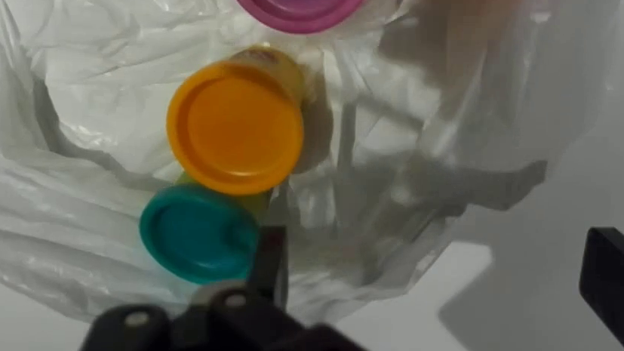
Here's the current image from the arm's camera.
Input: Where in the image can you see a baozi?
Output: Not in frame.
Input: Is a blue-green lid visible? True or false?
Output: True.
Input: Please compare point x=384, y=99 and point x=265, y=244 and say which is nearer to the camera.
Output: Point x=265, y=244.
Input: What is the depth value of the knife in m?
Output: Not in frame.
Input: Find a yellow-orange lid and give the pixel.
Output: x=238, y=128
